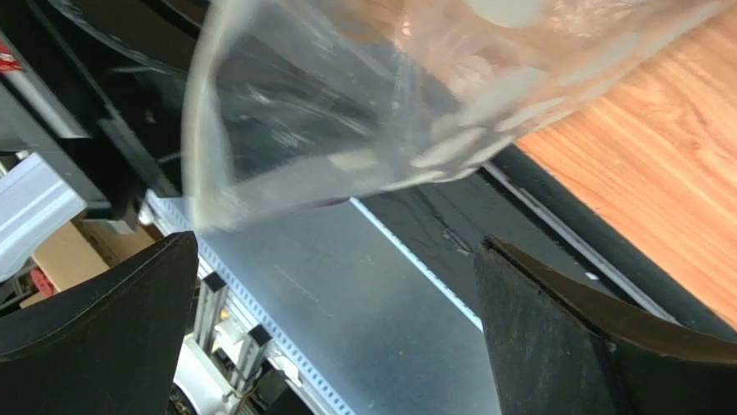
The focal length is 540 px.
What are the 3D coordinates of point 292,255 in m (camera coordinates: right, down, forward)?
(-0.091, 0.057, 0.643)

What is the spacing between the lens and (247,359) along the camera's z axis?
0.873 metres

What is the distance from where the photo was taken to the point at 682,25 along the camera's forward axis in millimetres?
263

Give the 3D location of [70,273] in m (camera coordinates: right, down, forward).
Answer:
(-0.669, 0.147, 1.163)

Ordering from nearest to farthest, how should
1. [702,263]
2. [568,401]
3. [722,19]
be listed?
[568,401], [722,19], [702,263]

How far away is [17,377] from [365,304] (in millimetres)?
527

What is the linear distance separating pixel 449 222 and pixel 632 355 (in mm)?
367

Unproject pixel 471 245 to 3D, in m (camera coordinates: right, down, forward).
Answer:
(0.081, 0.030, 0.434)

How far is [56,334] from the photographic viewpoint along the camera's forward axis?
0.078 meters

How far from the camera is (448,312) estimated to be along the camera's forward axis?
49.3 centimetres

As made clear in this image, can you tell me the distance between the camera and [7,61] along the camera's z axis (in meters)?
0.134

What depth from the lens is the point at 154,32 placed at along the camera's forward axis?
0.505ft

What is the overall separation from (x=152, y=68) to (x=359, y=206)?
0.348 meters

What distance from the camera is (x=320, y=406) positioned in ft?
2.698

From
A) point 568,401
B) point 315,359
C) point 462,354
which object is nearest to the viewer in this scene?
point 568,401

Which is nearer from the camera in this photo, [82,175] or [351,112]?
[82,175]

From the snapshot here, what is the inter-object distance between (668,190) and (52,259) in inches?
49.12

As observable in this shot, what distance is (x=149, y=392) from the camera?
11.2 cm

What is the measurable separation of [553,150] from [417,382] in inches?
13.35

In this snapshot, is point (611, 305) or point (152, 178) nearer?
point (611, 305)

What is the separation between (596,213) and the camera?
13.73 inches

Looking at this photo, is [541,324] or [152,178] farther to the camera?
[152,178]

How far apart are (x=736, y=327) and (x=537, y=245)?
0.122 meters
